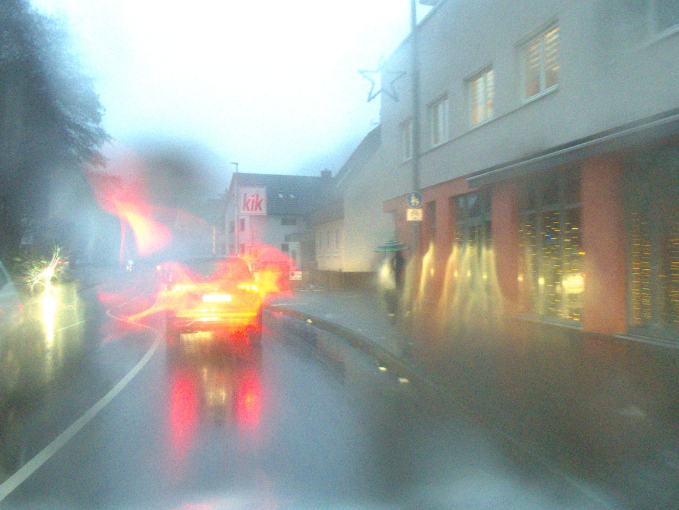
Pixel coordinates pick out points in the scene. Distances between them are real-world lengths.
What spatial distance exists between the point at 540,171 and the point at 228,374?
24.2 ft

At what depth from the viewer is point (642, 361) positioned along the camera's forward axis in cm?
1153

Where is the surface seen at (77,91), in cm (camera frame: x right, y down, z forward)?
(-1496, -890, 3969)

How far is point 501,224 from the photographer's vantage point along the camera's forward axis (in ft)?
52.9

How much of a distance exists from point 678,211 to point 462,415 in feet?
18.4

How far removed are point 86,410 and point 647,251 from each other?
892cm

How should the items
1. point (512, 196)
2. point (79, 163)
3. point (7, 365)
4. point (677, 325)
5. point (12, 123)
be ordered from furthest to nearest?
1. point (79, 163)
2. point (12, 123)
3. point (512, 196)
4. point (677, 325)
5. point (7, 365)

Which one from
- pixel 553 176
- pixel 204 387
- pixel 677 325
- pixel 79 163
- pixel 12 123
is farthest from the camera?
pixel 79 163

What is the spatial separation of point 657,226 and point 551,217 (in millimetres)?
3357

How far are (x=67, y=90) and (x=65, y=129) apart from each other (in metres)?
2.31

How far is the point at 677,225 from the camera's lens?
10482mm

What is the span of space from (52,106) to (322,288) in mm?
18076

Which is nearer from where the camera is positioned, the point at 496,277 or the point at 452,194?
the point at 496,277

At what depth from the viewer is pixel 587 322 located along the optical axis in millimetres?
12637

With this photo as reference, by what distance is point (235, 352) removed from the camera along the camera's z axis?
12.5 m

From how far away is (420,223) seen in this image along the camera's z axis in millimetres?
18250

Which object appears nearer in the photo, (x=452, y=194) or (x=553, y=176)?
(x=553, y=176)

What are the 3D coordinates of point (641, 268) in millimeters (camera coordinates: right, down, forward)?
(4954, 204, 11649)

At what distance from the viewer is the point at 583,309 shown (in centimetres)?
1264

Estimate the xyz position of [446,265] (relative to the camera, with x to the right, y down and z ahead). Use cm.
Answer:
(300, 29, 1985)

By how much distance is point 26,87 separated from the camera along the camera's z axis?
108ft

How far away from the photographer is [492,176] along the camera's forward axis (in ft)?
52.6

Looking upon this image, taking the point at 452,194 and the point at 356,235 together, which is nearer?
the point at 452,194
